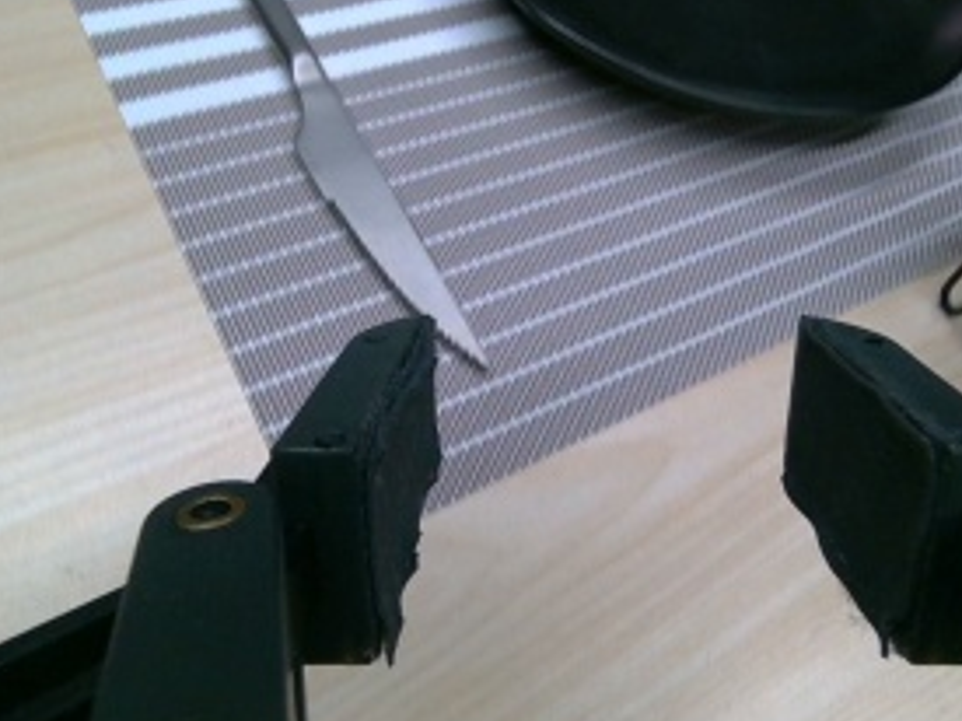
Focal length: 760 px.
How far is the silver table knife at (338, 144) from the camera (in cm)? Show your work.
Real span ≈ 2.1 cm
Edges: (301, 166), (359, 133)
Apparent span = √((359 - 301)² + (166 - 133)²) = 67 px
Depth = focal length × real span / apparent span = 760 × 2.1 / 67 = 23.8 cm
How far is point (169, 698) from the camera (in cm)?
5.0
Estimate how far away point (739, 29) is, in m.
0.30
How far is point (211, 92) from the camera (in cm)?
24.6
